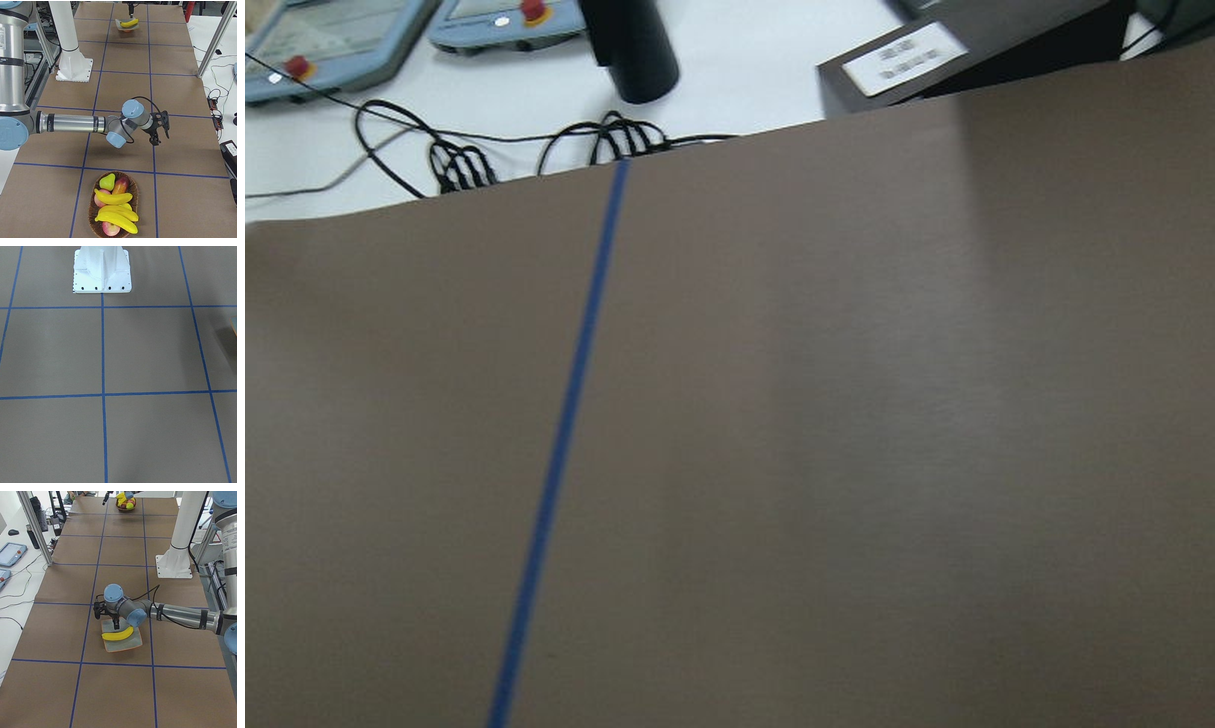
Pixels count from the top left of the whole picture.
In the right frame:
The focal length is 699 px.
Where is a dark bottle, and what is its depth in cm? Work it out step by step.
Position in the image: (630, 46)
Opposite edges: (596, 57), (666, 34)
Size in pixels = sqrt((666 - 596)^2 + (57 - 34)^2) = 74 px
True size: about 7.4 cm
Distance from the camera = focal length * true size / size in pixels = 699 * 7.4 / 74 = 69.9 cm
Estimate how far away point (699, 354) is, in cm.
40.9
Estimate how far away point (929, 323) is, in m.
0.38
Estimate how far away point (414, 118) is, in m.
0.81
